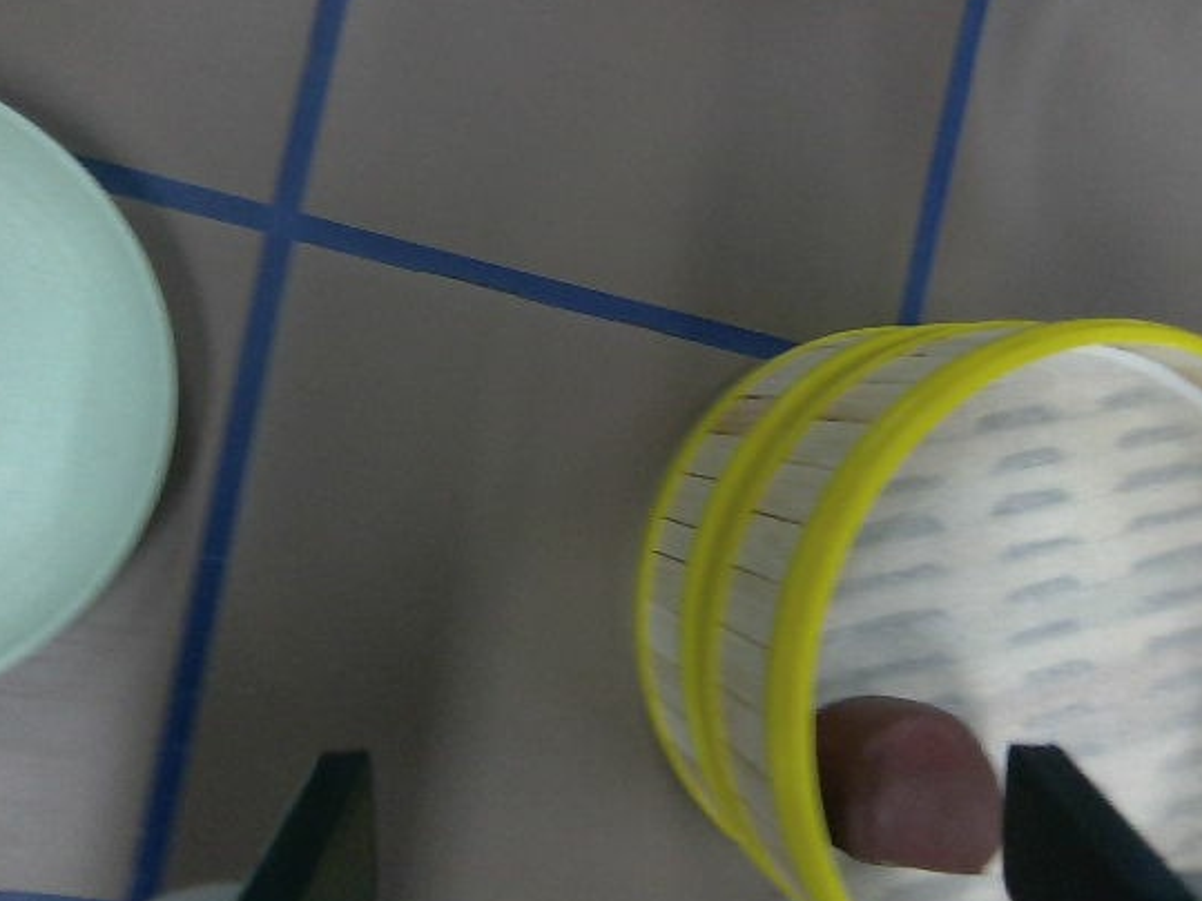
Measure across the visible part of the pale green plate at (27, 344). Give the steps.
Real span ≈ 16.3 cm
Opposite edges: (28, 123), (28, 652)
Span in the image = 652 − 123 = 529 px
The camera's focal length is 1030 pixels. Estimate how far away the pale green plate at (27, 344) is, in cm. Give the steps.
Distance = focal length × real span ÷ span in the image = 1030 × 16.3 ÷ 529 = 31.7 cm
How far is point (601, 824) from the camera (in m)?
0.388
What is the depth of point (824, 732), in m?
0.307
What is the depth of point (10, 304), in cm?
33.6
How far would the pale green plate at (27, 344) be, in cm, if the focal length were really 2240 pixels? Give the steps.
Distance = focal length × real span ÷ span in the image = 2240 × 16.3 ÷ 529 = 69.0 cm
